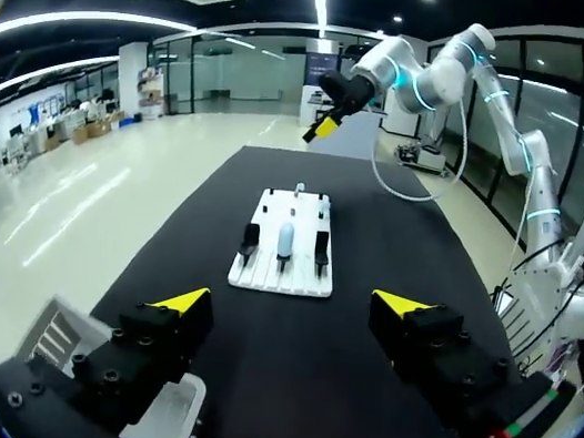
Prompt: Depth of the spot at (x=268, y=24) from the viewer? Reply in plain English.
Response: The spot at (x=268, y=24) lies at roughly 11 ft from the camera.

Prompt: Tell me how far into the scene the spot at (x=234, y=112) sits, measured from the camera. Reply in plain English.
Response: The camera is separated from the spot at (x=234, y=112) by 15 ft.

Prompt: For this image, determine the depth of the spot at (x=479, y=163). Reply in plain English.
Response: Looking through the camera, the spot at (x=479, y=163) is about 8 ft away.

